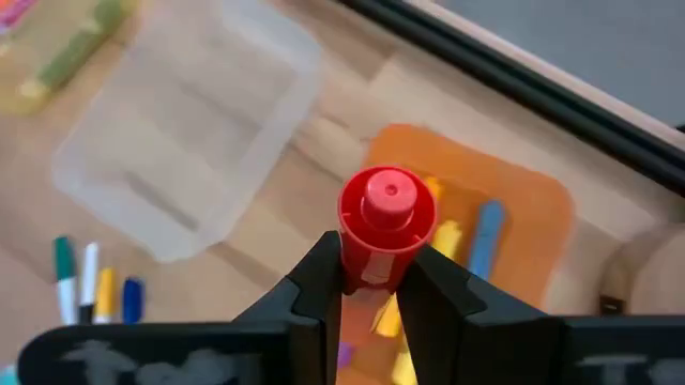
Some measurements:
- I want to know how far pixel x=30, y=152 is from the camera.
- 0.327 m
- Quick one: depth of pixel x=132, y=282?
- 0.291 m
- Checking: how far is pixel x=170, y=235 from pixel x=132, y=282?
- 0.049 m
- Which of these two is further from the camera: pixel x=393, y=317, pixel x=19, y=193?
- pixel x=19, y=193
